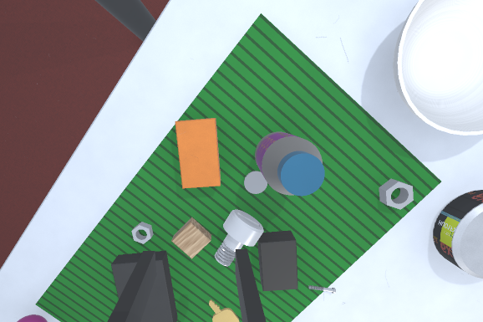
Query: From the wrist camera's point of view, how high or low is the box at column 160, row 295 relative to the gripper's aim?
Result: 114 mm down
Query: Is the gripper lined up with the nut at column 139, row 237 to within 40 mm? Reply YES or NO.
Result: NO
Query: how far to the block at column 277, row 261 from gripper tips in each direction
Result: 76 mm right, then 68 mm down, then 122 mm forward
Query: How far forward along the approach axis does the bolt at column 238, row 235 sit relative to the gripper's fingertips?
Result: 112 mm
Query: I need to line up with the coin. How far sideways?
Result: 54 mm right
